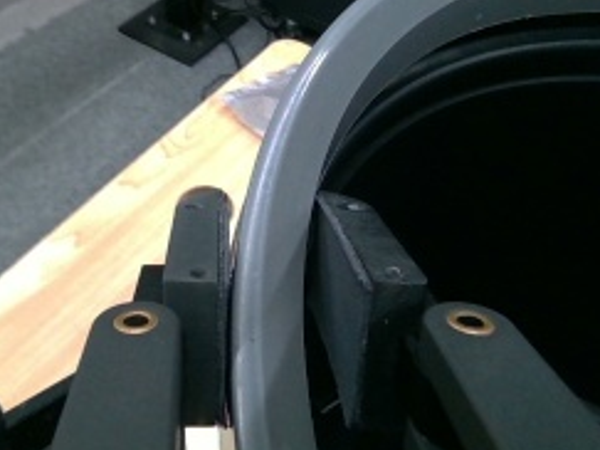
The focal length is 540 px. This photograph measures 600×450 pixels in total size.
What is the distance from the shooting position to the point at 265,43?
1649 millimetres

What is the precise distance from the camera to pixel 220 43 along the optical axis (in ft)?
5.294

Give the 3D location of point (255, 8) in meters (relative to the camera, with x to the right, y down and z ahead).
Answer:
(-0.145, -0.696, 1.697)

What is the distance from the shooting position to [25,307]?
385 mm

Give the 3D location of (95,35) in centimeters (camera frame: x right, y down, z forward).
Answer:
(-64.8, -60.0, 160.5)

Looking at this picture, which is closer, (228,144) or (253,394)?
(253,394)

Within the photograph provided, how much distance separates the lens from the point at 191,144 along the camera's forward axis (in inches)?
19.69

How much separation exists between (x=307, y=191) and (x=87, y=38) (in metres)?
1.736

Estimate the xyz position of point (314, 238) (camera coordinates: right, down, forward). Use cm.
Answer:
(0.2, 0.2, 9.7)

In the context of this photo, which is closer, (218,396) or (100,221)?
(218,396)

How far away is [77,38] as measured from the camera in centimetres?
158.6

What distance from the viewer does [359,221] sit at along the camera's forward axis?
0.092m

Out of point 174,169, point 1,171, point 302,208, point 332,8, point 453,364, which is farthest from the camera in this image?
point 332,8

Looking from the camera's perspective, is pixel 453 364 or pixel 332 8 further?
pixel 332 8

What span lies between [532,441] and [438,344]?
0.016 meters

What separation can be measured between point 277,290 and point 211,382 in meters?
0.019

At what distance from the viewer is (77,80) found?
1.477 m

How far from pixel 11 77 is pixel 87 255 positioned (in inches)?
51.92

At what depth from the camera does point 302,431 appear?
3.21 inches

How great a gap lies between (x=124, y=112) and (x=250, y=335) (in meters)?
1.457

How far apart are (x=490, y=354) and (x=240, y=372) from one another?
3.5cm

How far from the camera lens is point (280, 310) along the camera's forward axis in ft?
0.285

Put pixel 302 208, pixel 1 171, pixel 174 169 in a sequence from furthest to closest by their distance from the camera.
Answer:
pixel 1 171, pixel 174 169, pixel 302 208
